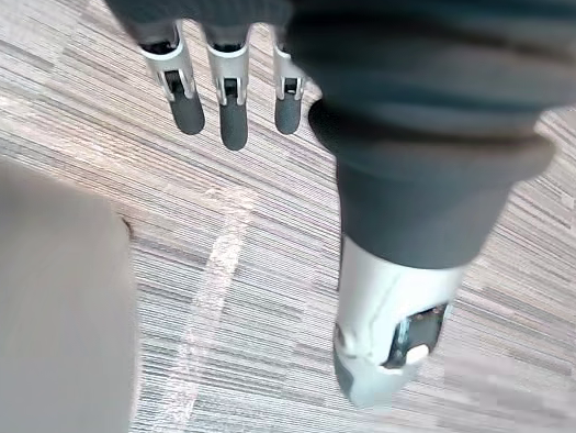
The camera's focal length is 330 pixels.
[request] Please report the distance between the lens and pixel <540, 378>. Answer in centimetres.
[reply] around 93.3cm
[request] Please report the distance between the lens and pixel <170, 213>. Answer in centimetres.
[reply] around 53.0cm
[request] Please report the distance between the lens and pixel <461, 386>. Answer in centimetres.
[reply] around 79.9cm
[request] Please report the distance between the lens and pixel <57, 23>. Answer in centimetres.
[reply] around 46.6cm
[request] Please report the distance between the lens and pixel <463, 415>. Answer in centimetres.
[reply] around 79.6cm
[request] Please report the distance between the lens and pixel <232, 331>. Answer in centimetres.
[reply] around 57.1cm
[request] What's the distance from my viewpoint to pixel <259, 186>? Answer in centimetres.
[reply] around 60.4cm
